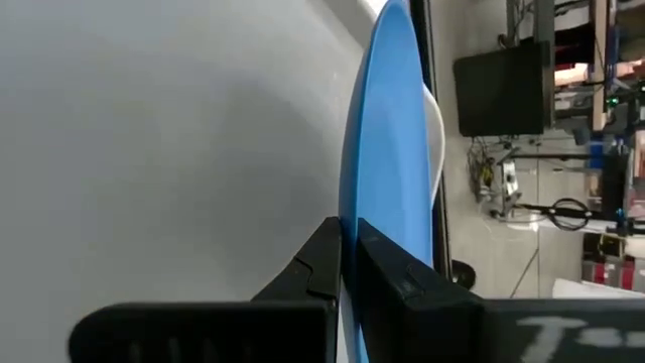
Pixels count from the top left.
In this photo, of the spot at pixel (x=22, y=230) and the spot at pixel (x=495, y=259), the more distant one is the spot at pixel (x=495, y=259).
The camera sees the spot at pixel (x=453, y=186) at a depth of 2.495m.
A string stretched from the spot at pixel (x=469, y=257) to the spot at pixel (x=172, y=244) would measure 3.043m.
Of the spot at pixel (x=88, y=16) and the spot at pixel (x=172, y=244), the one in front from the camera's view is the spot at pixel (x=88, y=16).
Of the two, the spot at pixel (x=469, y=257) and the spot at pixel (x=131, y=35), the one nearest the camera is the spot at pixel (x=131, y=35).
